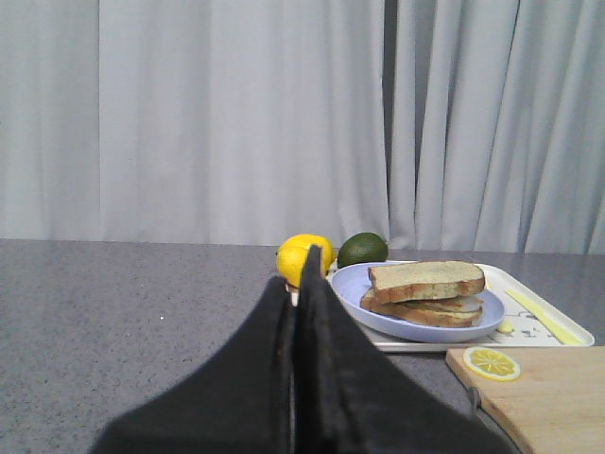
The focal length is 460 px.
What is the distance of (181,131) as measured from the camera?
789mm

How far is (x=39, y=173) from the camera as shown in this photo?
76.5cm

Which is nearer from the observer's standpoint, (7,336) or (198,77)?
(7,336)

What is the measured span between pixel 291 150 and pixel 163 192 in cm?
23.7

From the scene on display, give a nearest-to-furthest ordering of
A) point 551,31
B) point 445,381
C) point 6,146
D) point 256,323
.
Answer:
point 256,323, point 445,381, point 6,146, point 551,31

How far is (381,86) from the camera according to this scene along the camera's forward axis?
808mm

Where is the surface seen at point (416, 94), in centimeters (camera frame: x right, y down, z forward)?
(20.3, -20.1, 83.4)

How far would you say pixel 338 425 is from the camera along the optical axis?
0.212ft

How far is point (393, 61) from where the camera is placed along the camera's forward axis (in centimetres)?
80.3

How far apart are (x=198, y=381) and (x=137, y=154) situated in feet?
2.522

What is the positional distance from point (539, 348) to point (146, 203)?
63.2cm

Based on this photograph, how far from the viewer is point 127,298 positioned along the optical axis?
2.019ft

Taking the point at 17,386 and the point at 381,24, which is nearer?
the point at 17,386

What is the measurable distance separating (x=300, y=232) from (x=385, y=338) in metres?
0.358

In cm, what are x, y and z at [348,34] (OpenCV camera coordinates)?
(7.6, -28.9, 78.4)

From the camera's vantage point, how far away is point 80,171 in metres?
0.775

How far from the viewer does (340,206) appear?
0.876 metres

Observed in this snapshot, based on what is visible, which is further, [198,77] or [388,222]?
[388,222]

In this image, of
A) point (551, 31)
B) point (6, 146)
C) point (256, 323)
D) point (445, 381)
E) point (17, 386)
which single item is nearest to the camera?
point (256, 323)

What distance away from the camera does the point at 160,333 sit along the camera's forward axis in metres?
0.536

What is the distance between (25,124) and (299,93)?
443mm

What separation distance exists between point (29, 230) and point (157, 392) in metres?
0.499

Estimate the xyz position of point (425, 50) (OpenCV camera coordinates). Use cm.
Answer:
(21.3, -27.0, 80.9)
